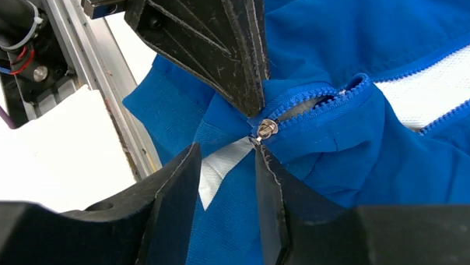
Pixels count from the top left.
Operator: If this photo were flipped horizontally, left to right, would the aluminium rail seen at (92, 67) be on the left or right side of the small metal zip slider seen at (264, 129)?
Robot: Right
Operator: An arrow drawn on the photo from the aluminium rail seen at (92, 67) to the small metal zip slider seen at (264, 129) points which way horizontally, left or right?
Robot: Right
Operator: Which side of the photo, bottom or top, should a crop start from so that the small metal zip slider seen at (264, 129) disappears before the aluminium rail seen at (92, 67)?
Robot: Bottom
